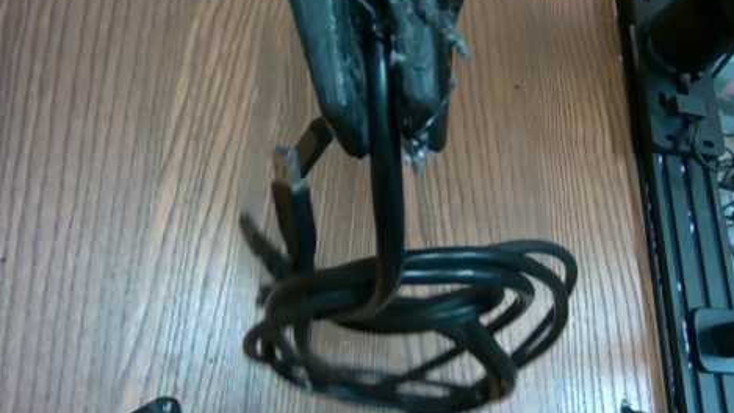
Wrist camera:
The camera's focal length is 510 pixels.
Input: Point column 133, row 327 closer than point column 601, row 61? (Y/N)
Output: Y
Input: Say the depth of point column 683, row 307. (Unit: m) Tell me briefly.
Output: Relative to the camera, point column 683, row 307 sits at a depth of 0.361m.
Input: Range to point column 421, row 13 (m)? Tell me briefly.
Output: The distance from the camera to point column 421, row 13 is 0.065m.
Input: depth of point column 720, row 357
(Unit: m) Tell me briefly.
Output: The distance from the camera to point column 720, row 357 is 0.339m.
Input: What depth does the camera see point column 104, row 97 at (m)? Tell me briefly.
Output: Along the camera's viewing axis, point column 104, row 97 is 0.366m out.
